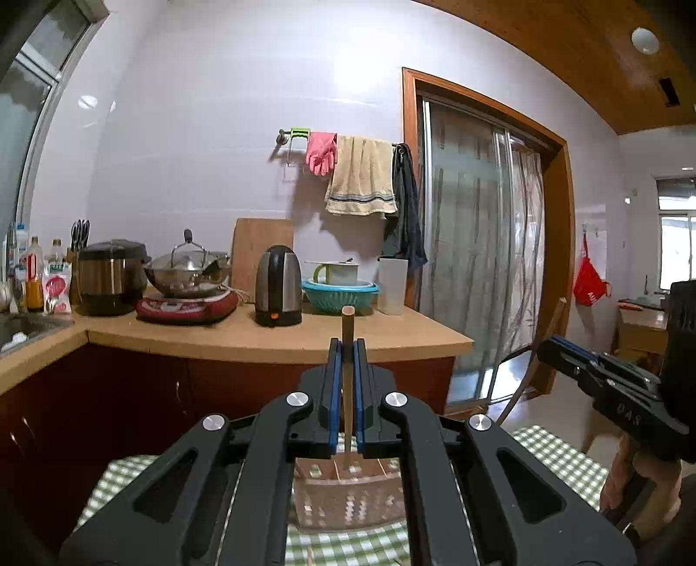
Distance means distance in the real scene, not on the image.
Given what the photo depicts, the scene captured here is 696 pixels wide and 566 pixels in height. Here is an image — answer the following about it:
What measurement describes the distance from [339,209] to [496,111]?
132.1 cm

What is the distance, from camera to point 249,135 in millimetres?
1045

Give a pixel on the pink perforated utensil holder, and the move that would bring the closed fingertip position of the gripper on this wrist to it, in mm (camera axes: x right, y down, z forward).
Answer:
[348,500], offset (1, 250, 132)

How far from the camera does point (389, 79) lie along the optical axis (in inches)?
45.05

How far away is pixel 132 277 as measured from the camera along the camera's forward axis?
0.695m

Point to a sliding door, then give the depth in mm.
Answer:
(478, 261), 1624 mm

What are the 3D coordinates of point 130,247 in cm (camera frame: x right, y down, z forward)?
(-73.1, -11.2, 68.1)

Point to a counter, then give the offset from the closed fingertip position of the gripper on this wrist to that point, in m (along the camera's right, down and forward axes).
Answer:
[304, 335], offset (-0.116, 0.110, 0.573)

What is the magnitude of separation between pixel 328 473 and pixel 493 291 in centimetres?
163.7

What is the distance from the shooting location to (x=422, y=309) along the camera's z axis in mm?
1417

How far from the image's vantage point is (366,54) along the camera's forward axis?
43.48 inches

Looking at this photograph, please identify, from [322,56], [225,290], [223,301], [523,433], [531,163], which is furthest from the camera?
[531,163]

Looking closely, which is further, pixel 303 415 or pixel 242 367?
pixel 242 367

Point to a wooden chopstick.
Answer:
[348, 322]

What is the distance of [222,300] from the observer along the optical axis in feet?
2.611

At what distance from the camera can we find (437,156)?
1.509 meters

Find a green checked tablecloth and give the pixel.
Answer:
[561, 453]

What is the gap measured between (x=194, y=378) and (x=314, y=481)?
0.470m

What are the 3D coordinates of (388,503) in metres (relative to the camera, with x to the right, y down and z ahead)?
(0.057, 0.311, 0.278)

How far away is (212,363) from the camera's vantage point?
57.5 centimetres

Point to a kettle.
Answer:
(278,285)

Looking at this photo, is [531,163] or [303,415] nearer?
[303,415]

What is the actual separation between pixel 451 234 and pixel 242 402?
1.471 metres
